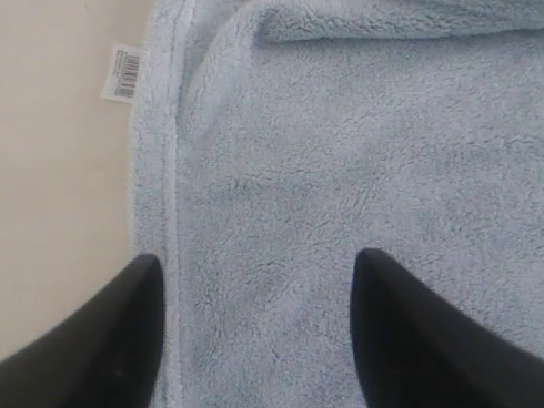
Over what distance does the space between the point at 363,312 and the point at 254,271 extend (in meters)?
0.13

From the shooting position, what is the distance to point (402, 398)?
91 mm

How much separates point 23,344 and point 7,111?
12.4 centimetres

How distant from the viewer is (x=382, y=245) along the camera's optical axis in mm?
228

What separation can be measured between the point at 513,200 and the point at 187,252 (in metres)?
0.14

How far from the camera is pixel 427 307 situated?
9.2 centimetres

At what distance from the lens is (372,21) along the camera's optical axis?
0.822ft

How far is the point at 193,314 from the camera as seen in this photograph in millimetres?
240

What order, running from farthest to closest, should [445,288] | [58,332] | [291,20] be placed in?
[291,20] > [445,288] > [58,332]

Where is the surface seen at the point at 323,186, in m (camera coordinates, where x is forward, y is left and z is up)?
(0.239, -0.023, 0.008)

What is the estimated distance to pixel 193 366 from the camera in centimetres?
23.5

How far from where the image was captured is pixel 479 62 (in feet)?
0.77

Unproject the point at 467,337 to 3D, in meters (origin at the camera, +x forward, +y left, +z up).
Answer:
(0.082, -0.028, -0.019)

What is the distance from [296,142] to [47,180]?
129mm

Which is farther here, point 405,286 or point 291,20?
point 291,20

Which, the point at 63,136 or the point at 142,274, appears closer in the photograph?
the point at 142,274

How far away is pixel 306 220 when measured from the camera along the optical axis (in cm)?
23.8

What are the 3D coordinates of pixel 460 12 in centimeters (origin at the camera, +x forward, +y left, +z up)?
(24.0, -8.3, 8.4)

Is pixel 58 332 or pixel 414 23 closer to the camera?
pixel 58 332

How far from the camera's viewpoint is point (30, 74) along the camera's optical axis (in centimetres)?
29.5

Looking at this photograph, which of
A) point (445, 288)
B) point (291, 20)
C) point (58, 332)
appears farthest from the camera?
point (291, 20)

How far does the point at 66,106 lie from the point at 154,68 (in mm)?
53

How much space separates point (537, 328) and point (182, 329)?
0.14 metres
